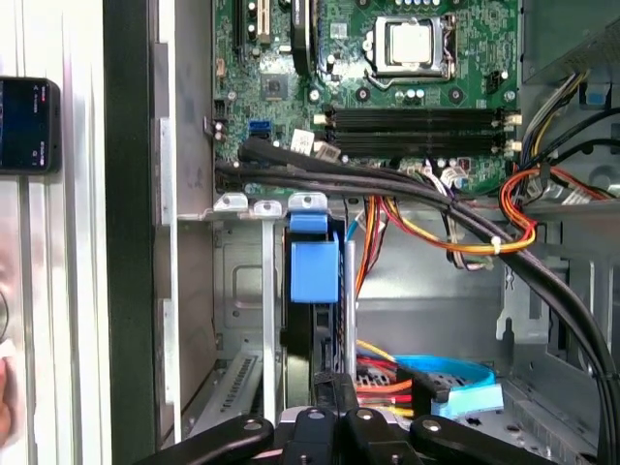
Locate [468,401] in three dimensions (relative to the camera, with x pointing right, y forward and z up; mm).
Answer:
(57, 138, -59)

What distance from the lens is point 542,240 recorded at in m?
0.278

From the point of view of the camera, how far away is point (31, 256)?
0.331 metres

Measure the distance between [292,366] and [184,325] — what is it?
0.315ft

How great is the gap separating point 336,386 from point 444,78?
0.260m

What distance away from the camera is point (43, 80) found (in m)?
0.311

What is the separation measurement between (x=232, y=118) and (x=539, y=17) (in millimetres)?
251

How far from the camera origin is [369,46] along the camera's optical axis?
30.4cm

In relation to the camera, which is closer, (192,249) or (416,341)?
(192,249)

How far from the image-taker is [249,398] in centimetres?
23.5

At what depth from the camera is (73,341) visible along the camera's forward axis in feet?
1.094

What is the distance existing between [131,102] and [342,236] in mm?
106

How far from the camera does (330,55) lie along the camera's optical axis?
1.002ft

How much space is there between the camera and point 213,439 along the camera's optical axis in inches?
3.79

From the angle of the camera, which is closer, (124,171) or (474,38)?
(124,171)

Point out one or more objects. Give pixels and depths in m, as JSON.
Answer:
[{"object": "disk", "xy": [314, 272], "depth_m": 0.170}, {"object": "phone", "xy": [30, 126], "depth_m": 0.312}]

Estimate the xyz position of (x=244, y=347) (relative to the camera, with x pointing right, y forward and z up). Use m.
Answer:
(-0.056, 0.325, -0.093)

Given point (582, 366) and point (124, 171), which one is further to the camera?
point (582, 366)
